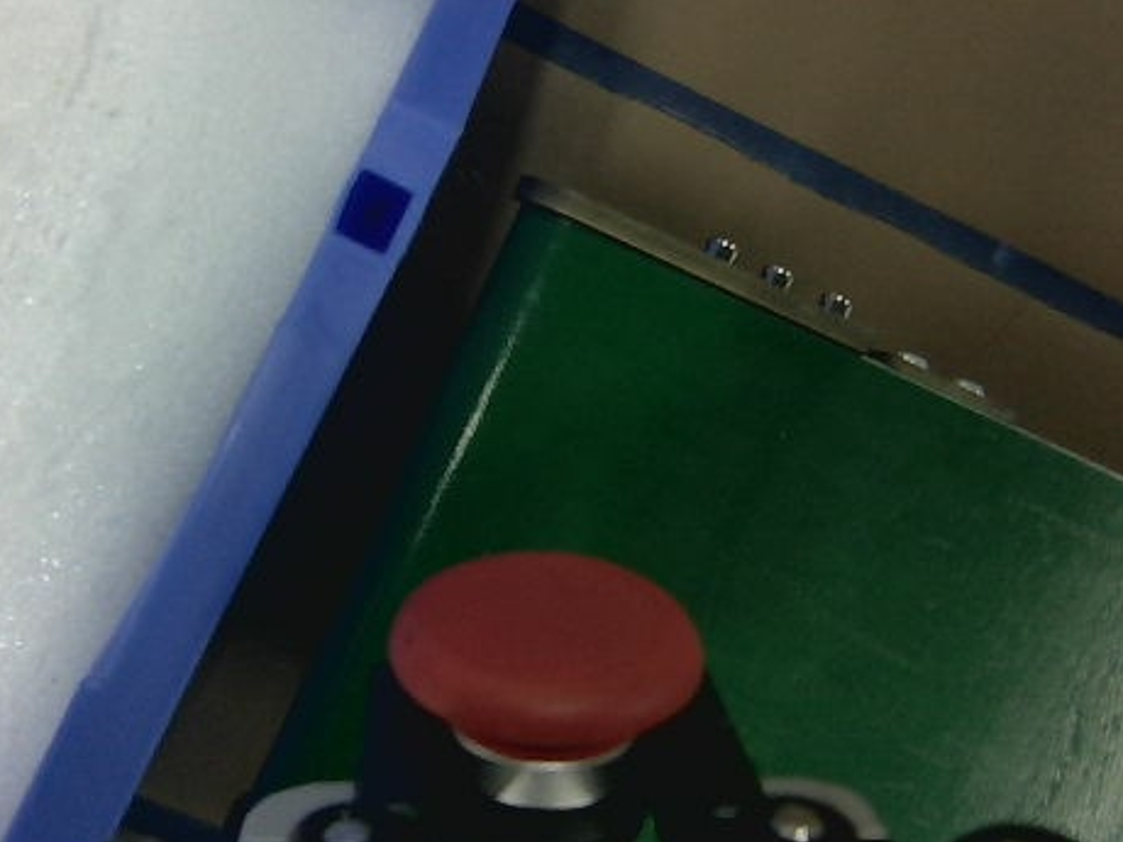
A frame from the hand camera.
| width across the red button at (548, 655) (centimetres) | 4.1 |
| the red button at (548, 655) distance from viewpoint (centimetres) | 14.5 |
